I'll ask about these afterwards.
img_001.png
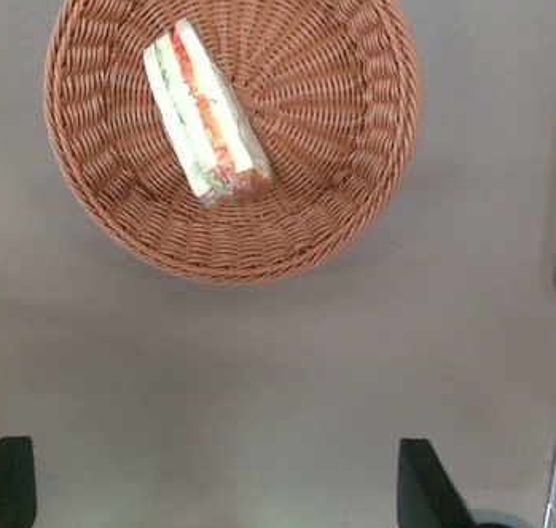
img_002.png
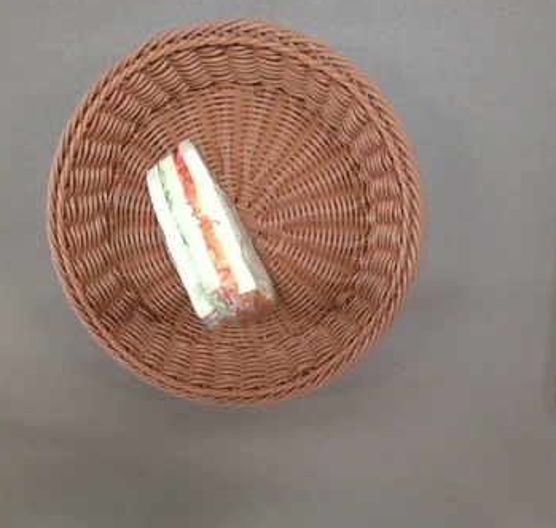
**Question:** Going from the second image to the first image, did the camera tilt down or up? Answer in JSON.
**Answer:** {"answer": "down"}

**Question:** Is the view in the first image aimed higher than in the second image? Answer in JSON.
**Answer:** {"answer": "no"}

